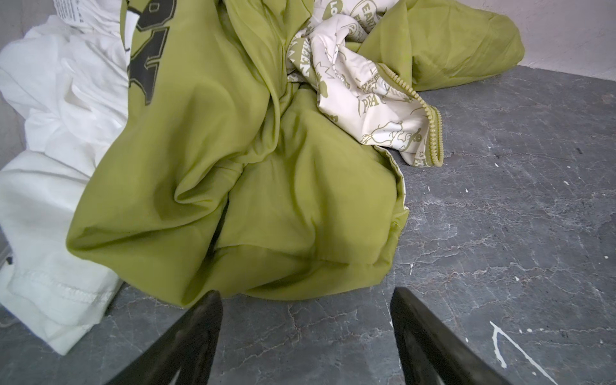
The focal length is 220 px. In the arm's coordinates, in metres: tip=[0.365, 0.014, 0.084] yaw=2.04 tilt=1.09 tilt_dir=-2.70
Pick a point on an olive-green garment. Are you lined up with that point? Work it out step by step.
Olive-green garment: at (233, 167)
Spot straight below the gripper: (302, 324)
Gap right in the image ≈ -0.055 m
Gap up in the image ≈ 0.096 m
Image right, in the arm's axes = (cos(yaw), sin(yaw)) = (cos(2.04), sin(2.04)) = (-0.452, 0.892)
Image up, in the arm's axes = (-sin(yaw), cos(yaw)) = (-0.892, -0.452)
Move = gap right × image right + gap up × image up = -0.055 × (-0.452, 0.892) + 0.096 × (-0.892, -0.452) = (-0.061, -0.092) m
Target = tip + move = (0.365, 0.014) + (-0.061, -0.092) = (0.304, -0.078) m
Distance to move = √((-0.061)² + (-0.092)²) = 0.110 m
Lined up (within 0.02 m)? 0.110 ≥ 0.02, so no
